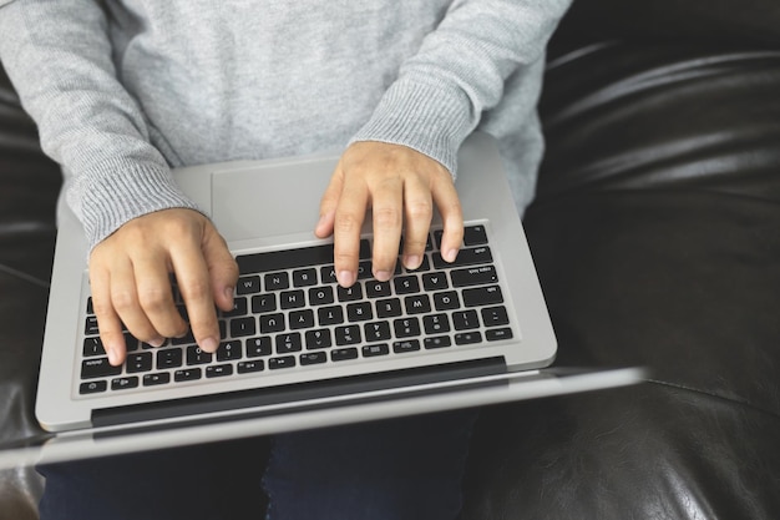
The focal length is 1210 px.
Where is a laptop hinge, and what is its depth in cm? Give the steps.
Location: (302, 394)
Edges: (92, 420), (504, 368)
Apparent span = sqrt((504 - 92)^2 + (420 - 368)^2) = 415 px
Physical span ≈ 26.1 cm
Depth = focal length * physical span / apparent span = 1210 * 26.1 / 415 = 76.1 cm
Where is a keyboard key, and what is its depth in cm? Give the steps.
Location: (474, 276)
Edges: (451, 278), (496, 274)
Apparent span = sqrt((496 - 451)^2 + (278 - 274)^2) = 45 px
Physical span ≈ 3.0 cm
Depth = focal length * physical span / apparent span = 1210 * 3.0 / 45 = 80.7 cm
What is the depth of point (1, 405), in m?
0.841
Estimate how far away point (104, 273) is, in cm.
78.5
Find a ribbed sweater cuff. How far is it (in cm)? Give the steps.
Location: (123, 196)
Edges: (71, 205), (176, 185)
Apparent span = sqrt((176 - 71)^2 + (205 - 185)^2) = 107 px
Physical span ≈ 7.1 cm
Depth = focal length * physical span / apparent span = 1210 * 7.1 / 107 = 80.3 cm
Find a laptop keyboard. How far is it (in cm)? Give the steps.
Location: (320, 318)
Edges: (81, 363), (496, 284)
Apparent span = sqrt((496 - 81)^2 + (363 - 284)^2) = 422 px
Physical span ≈ 27.4 cm
Depth = focal length * physical span / apparent span = 1210 * 27.4 / 422 = 78.6 cm
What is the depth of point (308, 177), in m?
0.873
